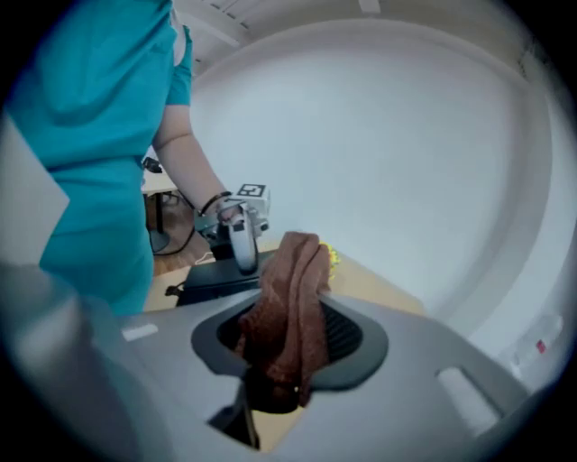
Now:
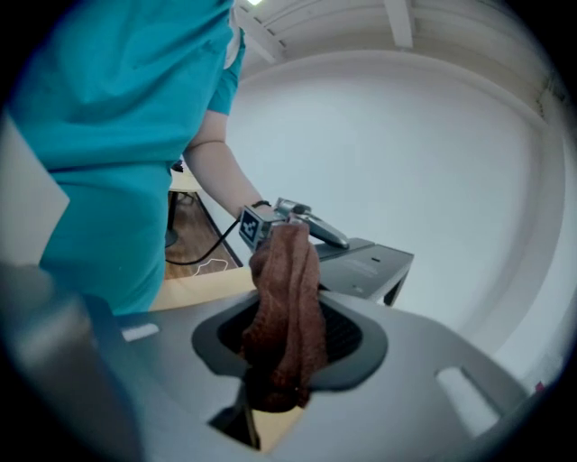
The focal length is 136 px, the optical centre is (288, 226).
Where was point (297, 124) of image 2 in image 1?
[268, 102]
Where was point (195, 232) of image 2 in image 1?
[185, 230]
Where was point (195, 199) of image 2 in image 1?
[180, 198]
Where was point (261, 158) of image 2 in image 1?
[238, 143]
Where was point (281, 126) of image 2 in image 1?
[253, 107]
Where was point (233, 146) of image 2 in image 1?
[208, 136]
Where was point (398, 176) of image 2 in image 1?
[376, 140]
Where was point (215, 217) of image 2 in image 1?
hidden
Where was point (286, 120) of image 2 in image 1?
[257, 100]
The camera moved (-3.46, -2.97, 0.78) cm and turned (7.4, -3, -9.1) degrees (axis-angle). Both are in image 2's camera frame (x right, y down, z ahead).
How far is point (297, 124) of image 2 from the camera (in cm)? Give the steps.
In image 1: (268, 102)
Lens distortion: too large to triangulate
Estimated depth ≈ 108.8 cm
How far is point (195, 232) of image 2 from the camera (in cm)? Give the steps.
In image 1: (185, 230)
Lens distortion: too large to triangulate
Estimated depth ≈ 164.0 cm
